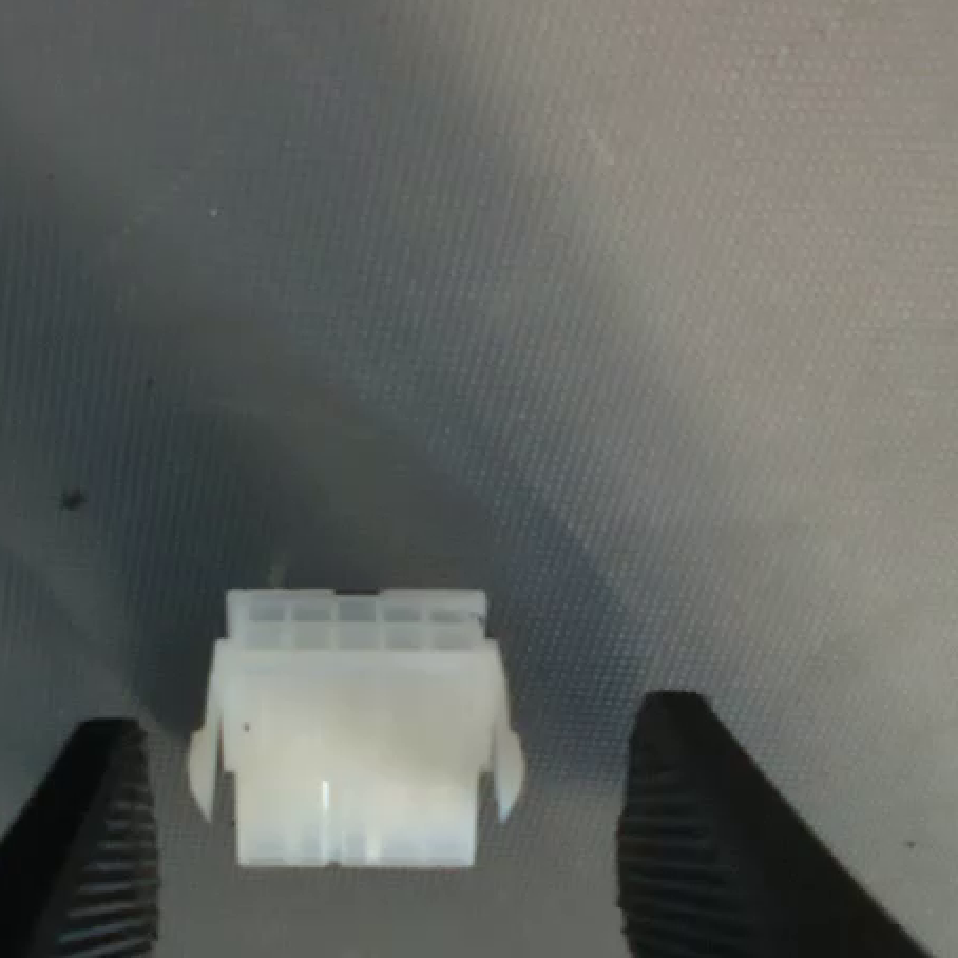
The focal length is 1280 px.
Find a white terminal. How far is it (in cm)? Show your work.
Position in the image: (355, 716)
Opposite edges: (203, 727), (509, 727)
Span in pixels = 509 - 203 = 306 px
True span ~ 2.7 cm
Depth = focal length * true span / span in pixels = 1280 * 2.7 / 306 = 11.3 cm
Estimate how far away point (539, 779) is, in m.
0.124
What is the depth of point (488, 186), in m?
0.099
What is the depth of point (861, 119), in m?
0.098
